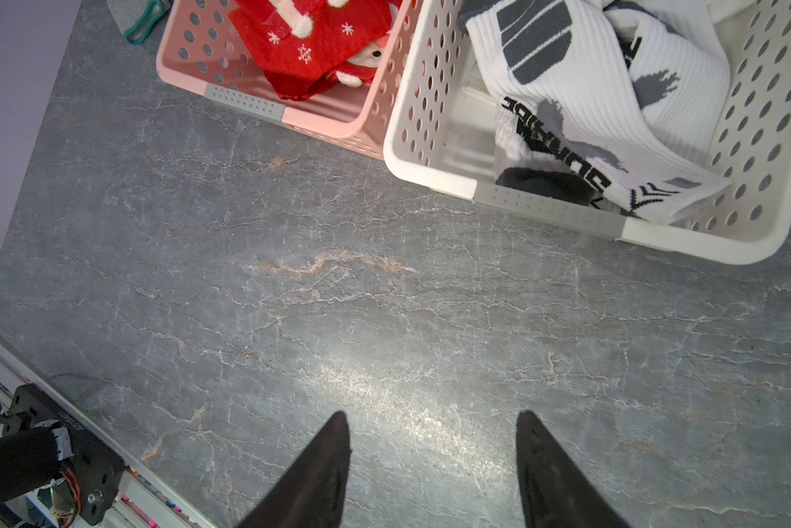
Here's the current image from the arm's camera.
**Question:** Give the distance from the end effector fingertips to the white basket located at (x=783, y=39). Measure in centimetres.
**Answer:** The gap between the jaw tips and the white basket located at (x=783, y=39) is about 26.9 cm.

